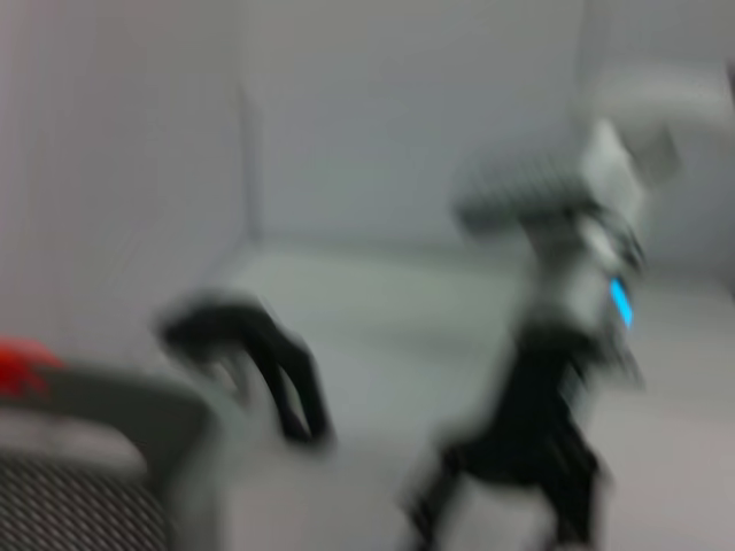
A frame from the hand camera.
### Of the spot at column 226, row 160 and the spot at column 634, row 510, which is a longer way from the camera?
the spot at column 226, row 160

### Say the depth of the spot at column 262, row 147.
87.0 cm

### Please tell me the depth of the spot at column 164, row 49 as seen from the camera.
64.4 cm

### Checking: how far is the spot at column 671, row 522 from the spot at column 642, row 444?
8.7 cm

### Tell me the distance from the viewpoint to the spot at column 671, row 522.
49.6 cm

### Looking at this photo, would you say the spot at column 488, row 118 is nearer to the camera than the spot at column 642, row 444? True or false?
false

### So how far is the spot at column 634, row 510 from the spot at column 226, row 160?
54.9 cm

